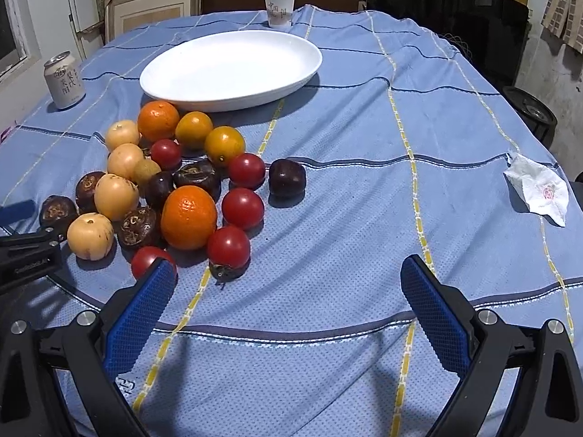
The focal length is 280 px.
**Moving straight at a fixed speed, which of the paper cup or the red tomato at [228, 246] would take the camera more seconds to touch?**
The paper cup

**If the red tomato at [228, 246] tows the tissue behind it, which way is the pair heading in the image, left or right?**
Left

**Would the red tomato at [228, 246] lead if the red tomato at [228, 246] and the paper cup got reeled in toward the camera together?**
Yes

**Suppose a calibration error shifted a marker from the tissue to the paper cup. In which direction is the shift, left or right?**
Left

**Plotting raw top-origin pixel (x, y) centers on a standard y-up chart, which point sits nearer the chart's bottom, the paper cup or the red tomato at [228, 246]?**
The paper cup

